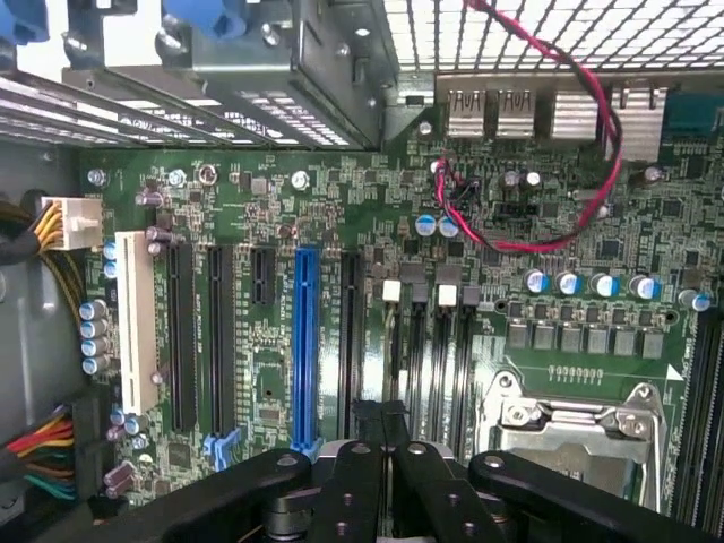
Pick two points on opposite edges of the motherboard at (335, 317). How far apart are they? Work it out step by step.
Actual size ~ 26.5 cm
Edges: (108, 315), (696, 322)
Apparent size = sqrt((696 - 108)**2 + (322 - 315)**2) = 588 px
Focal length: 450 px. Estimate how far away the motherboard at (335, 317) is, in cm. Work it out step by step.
Distance from the camera = focal length * actual size / apparent size = 450 * 26.5 / 588 = 20.3 cm
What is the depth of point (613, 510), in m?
0.081
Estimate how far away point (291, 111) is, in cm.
11.9
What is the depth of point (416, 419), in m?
0.201
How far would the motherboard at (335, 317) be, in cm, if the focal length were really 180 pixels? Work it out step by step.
Distance from the camera = focal length * actual size / apparent size = 180 * 26.5 / 588 = 8.1 cm
